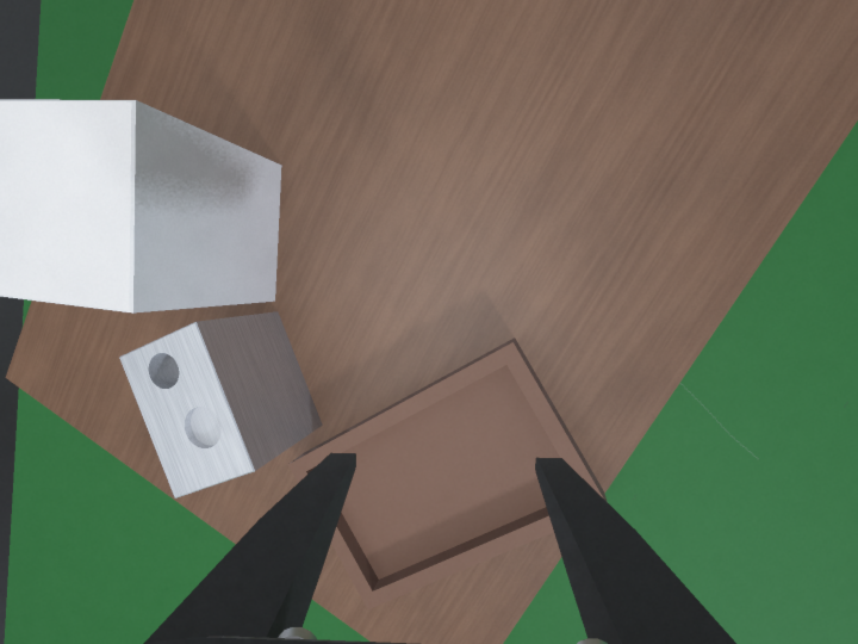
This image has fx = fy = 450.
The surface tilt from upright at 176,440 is 90 degrees.
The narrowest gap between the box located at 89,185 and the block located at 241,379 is 0.5 cm.
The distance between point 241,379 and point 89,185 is 8.5 cm.
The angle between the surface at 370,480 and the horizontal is 0 degrees.
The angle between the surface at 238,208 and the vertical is 0 degrees.
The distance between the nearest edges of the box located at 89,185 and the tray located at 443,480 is 7.4 cm.
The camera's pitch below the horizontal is 76 degrees.
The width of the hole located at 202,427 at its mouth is 1.7 cm.
